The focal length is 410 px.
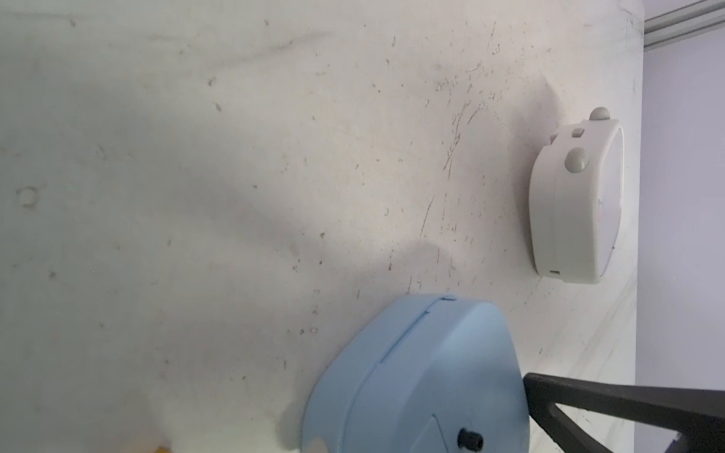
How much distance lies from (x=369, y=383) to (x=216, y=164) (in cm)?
7.7

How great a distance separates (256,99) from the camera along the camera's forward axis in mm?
132

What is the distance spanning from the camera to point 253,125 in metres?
0.130

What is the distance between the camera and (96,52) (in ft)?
0.337

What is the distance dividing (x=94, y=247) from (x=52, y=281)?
0.011 meters

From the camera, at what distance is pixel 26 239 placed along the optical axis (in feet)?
0.294

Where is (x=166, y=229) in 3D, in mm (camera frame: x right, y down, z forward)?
(-51, 1, 109)

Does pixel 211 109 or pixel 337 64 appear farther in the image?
pixel 337 64

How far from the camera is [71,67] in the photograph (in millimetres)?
99

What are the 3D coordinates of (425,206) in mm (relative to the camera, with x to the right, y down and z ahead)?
(30, -8, 191)

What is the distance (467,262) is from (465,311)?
7.4cm

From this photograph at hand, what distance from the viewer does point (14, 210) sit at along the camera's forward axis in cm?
8.9

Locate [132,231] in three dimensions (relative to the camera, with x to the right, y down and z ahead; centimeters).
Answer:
(-5.6, 0.2, 10.4)

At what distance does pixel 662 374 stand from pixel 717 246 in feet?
0.602

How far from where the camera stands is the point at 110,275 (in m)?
0.099

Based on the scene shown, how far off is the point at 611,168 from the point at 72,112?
0.284 m

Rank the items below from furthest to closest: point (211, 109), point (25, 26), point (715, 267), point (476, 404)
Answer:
point (715, 267), point (476, 404), point (211, 109), point (25, 26)

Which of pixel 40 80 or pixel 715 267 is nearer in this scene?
pixel 40 80

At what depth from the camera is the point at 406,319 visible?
14.8cm

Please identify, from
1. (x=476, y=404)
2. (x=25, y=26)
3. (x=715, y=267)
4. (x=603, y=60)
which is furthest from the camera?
(x=715, y=267)

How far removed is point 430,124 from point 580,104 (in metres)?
0.248

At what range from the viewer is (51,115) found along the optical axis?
3.74 inches
